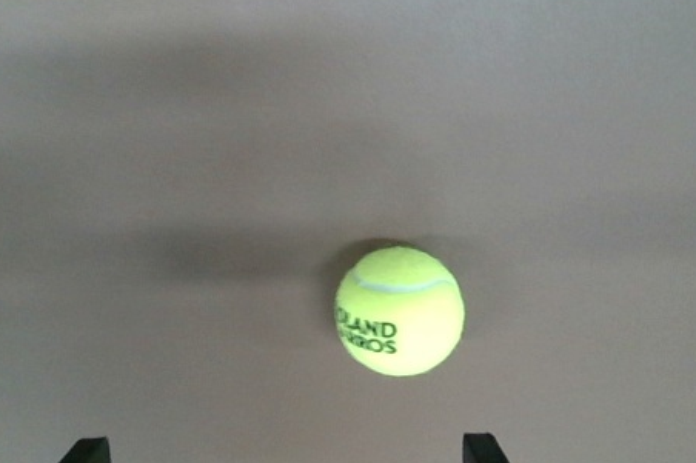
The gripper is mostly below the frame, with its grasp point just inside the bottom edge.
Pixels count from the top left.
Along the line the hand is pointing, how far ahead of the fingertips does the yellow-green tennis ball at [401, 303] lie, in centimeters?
Around 13.3cm.
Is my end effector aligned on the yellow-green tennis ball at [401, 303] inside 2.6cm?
Nope.
